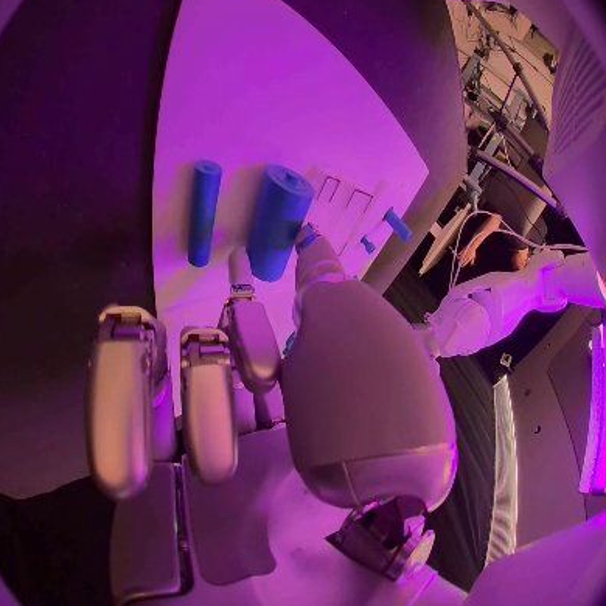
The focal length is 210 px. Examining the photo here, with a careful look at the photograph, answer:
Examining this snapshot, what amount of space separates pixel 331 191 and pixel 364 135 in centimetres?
5.3

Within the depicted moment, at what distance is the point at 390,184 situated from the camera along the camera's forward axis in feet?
0.786

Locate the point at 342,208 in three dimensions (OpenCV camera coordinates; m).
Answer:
(0.037, -0.069, 0.183)

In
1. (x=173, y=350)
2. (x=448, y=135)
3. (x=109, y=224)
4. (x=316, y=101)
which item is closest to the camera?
(x=109, y=224)

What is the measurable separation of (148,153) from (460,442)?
204.6 centimetres

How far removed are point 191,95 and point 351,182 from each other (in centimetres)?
15.5

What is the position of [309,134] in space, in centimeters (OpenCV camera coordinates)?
(0.6, -9.1, 12.4)

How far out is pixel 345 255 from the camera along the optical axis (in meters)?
0.276

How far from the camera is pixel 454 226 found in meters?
1.353

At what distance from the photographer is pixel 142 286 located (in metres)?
0.113

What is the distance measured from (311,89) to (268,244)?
84 mm

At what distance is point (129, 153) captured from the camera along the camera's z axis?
0.066 meters

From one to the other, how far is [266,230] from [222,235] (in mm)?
32

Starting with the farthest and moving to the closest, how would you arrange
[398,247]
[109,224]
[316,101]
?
[398,247] → [316,101] → [109,224]

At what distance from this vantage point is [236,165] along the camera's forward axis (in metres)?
0.107

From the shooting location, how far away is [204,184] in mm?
87

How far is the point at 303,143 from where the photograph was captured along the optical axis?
0.127m

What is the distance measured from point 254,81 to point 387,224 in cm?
28.5

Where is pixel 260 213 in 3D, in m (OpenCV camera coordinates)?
(-0.026, -0.045, 0.125)

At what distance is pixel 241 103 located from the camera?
8.5 cm

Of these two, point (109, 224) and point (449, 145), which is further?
point (449, 145)

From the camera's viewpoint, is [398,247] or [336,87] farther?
[398,247]

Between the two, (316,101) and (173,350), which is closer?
(316,101)
